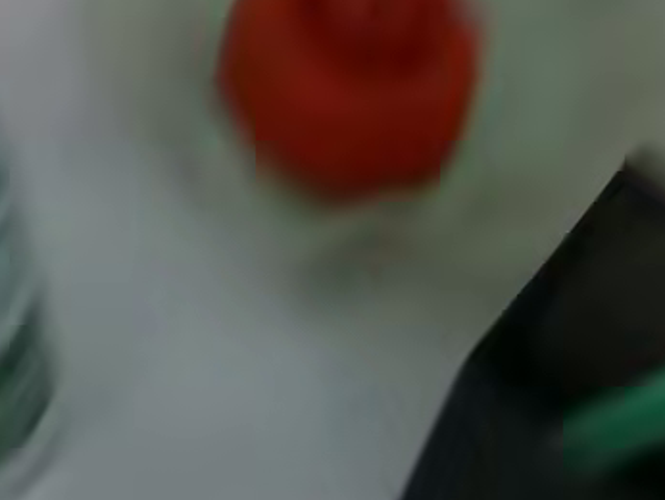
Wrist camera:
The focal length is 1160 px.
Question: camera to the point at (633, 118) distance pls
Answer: 40.5 cm

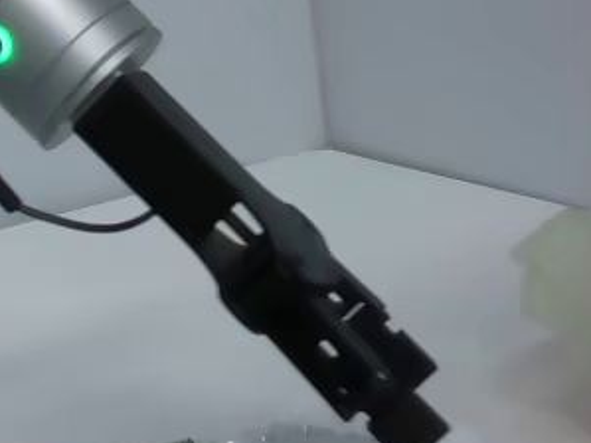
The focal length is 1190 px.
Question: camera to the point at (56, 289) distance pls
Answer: 75.0 cm

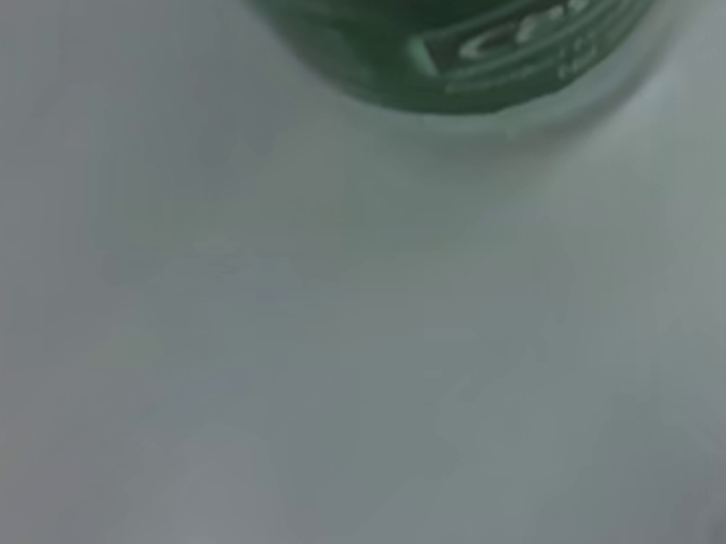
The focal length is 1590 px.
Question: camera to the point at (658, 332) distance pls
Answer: 21.5 cm

